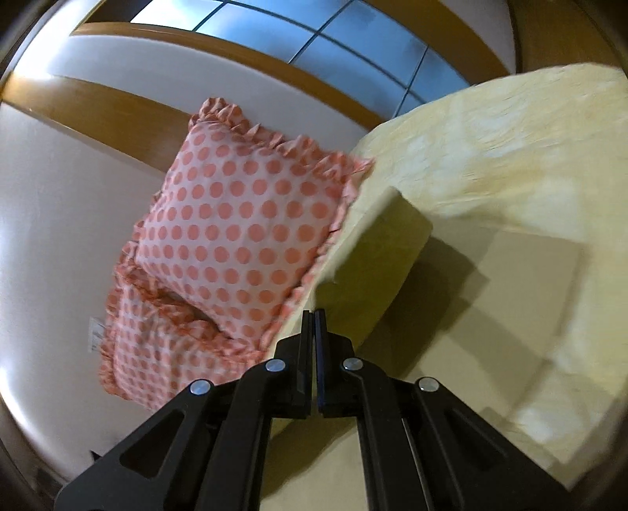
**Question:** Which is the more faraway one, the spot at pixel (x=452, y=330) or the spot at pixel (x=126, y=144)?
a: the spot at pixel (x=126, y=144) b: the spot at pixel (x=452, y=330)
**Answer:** a: the spot at pixel (x=126, y=144)

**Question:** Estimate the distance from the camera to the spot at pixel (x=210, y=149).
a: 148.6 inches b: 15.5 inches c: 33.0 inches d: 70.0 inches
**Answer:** b: 15.5 inches

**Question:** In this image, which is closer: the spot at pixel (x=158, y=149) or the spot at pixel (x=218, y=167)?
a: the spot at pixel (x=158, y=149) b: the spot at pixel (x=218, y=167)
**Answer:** b: the spot at pixel (x=218, y=167)

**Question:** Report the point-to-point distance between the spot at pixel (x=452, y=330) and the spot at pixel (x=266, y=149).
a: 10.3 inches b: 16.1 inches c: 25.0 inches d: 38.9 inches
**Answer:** b: 16.1 inches

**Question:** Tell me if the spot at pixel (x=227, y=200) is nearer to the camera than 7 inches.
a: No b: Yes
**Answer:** a: No

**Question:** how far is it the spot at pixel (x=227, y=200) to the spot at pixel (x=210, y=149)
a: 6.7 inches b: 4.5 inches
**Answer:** b: 4.5 inches

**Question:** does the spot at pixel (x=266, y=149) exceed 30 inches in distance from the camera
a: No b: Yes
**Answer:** a: No

